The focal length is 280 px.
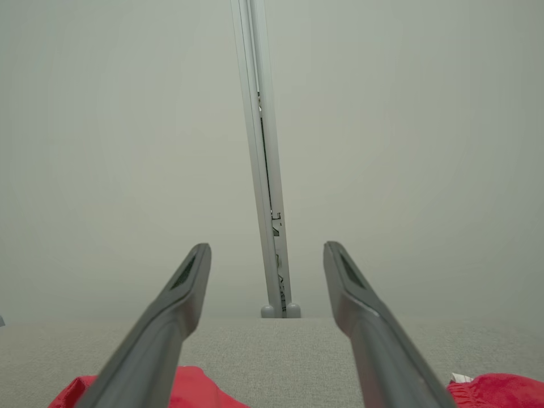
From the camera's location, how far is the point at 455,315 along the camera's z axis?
71.5 cm

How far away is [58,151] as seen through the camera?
73.7 centimetres

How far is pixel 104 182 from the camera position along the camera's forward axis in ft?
2.435

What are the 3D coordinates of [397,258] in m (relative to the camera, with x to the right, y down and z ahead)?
(0.312, 0.137, 0.706)

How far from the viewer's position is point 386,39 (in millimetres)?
614

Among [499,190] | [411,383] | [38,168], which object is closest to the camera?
[411,383]

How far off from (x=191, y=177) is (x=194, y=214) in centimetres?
10.0

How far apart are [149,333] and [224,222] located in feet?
2.198

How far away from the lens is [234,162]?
0.702 m

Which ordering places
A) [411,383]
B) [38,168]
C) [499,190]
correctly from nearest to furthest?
[411,383], [499,190], [38,168]

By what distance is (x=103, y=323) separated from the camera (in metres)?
0.520

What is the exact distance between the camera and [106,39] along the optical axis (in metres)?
0.670

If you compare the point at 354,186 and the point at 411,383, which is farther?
the point at 354,186

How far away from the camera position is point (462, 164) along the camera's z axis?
2.116 feet

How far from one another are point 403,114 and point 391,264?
0.363 meters

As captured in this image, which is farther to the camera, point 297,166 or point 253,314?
point 253,314

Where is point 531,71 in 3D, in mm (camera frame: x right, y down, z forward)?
(555, -284, 588)

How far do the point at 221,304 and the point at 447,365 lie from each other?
0.574m

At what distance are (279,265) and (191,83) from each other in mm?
517

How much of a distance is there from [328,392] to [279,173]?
0.489 metres

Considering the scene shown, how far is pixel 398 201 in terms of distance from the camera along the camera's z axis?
67.9 centimetres

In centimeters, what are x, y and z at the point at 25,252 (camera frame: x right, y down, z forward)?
(-75.5, 14.8, 80.9)
